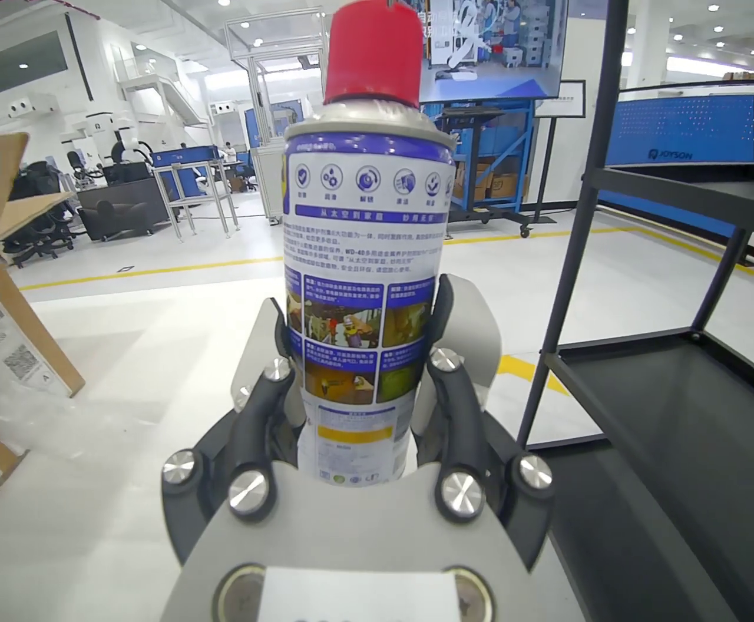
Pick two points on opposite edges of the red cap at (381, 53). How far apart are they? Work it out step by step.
True span ≈ 2.9 cm
Endpoints: (329, 49), (421, 57)
Span in pixels = √((421 − 329)² + (57 − 49)²) = 92 px
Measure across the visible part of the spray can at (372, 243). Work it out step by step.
True span ≈ 5.1 cm
Endpoints: (284, 243), (442, 243)
Span in pixels = 442 − 284 = 158 px
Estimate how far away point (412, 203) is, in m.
0.080
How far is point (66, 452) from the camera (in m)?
0.220
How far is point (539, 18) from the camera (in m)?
2.063
